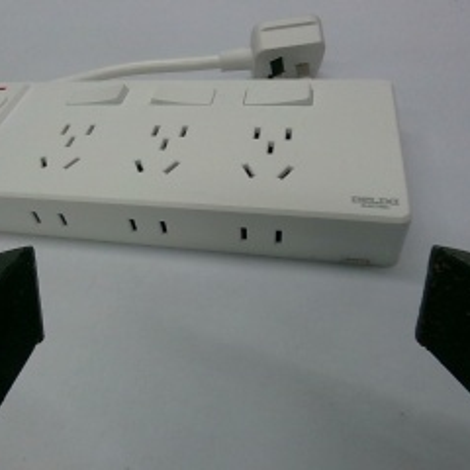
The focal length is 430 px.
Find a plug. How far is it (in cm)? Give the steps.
Pixel: (286, 40)
Edges: (251, 47), (324, 47)
Size in pixels = 324 − 251 = 73 px
Actual size ≈ 3.6 cm
Distance = focal length × actual size / size in pixels = 430 × 3.6 / 73 = 21.2 cm
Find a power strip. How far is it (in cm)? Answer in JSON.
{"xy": [237, 165], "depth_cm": 16.4}
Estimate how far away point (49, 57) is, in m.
0.301
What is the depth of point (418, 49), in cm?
24.4
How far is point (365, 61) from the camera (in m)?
0.244
